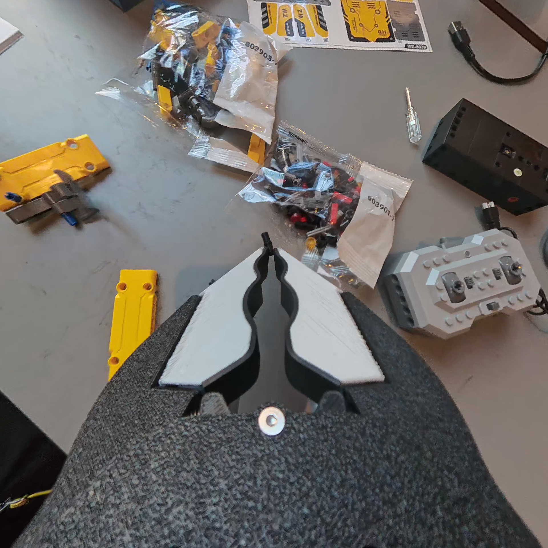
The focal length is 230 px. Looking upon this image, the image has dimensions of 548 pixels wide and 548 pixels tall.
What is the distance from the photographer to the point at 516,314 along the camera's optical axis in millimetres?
199

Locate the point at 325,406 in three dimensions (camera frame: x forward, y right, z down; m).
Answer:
(0.058, 0.013, 0.033)

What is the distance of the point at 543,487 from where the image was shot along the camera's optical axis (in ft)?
0.570

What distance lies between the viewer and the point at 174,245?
0.570 ft

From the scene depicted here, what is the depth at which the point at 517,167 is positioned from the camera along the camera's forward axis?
19.8 centimetres

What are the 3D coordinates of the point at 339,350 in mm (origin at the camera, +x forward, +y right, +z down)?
(73, 21, 24)

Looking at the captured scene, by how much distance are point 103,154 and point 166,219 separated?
0.072m

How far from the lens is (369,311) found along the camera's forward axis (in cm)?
8.8

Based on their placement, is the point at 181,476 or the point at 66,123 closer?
the point at 181,476

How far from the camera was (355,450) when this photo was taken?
0.047m

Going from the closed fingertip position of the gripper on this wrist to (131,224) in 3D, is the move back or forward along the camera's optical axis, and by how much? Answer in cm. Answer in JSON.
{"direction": "forward", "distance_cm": 2.0}

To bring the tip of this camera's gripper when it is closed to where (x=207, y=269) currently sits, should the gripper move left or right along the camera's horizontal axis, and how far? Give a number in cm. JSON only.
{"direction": "left", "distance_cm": 5.0}

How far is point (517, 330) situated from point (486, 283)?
83 mm

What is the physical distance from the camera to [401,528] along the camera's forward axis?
1.50 inches

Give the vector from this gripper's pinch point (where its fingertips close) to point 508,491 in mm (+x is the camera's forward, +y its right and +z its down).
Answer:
(17, 174, 175)

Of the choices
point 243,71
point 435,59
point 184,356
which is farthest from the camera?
point 435,59

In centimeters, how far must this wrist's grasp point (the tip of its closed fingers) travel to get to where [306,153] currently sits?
9.8

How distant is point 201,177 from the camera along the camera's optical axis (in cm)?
18.6

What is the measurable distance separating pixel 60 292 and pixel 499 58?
1.573ft

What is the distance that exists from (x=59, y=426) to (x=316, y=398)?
0.569 ft

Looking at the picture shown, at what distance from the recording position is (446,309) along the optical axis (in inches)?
6.07

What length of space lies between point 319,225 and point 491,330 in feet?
0.559

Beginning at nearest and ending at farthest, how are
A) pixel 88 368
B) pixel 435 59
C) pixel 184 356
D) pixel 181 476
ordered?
pixel 181 476, pixel 184 356, pixel 88 368, pixel 435 59

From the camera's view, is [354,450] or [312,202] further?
[312,202]

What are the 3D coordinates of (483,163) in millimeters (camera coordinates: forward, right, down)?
(194, 177, -93)

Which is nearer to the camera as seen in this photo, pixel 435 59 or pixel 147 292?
pixel 147 292

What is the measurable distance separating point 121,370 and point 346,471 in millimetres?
63
